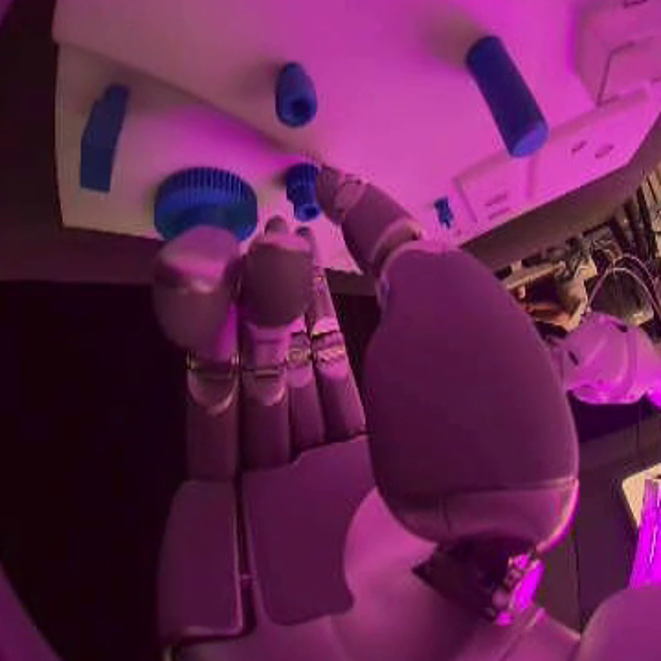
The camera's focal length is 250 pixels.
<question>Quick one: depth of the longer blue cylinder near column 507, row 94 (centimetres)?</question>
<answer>5 centimetres.</answer>
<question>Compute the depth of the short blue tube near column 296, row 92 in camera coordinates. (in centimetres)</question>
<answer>6 centimetres.</answer>
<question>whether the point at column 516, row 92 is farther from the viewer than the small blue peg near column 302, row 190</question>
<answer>No.</answer>
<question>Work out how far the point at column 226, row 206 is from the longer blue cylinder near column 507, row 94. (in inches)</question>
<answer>5 inches.</answer>
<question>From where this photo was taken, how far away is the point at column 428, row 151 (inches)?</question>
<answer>5 inches.</answer>
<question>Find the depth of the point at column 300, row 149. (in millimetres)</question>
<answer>102 millimetres.</answer>
